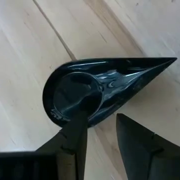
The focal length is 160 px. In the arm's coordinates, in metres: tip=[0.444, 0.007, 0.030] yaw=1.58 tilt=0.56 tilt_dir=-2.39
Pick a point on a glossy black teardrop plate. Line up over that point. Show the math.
Glossy black teardrop plate: pixel (97, 85)
Spot straight below the gripper: (103, 119)
Offset right in the image ≈ -0.002 m
Offset up in the image ≈ 0.022 m
Image right, in the arm's axes = (cos(yaw), sin(yaw)) = (cos(1.58), sin(1.58)) = (-0.009, 1.000)
Image up, in the arm's axes = (-sin(yaw), cos(yaw)) = (-1.000, -0.009)
Move = offset right × image right + offset up × image up = -0.002 × (-0.009, 1.000) + 0.022 × (-1.000, -0.009) = (-0.022, -0.002) m
Goal = tip + move = (0.444, 0.007) + (-0.022, -0.002) = (0.422, 0.005) m
Length of the move = √((-0.022)² + (-0.002)²) = 0.022 m
Lined up before moving (within 0.02 m)? 0.022 ≥ 0.02, so no
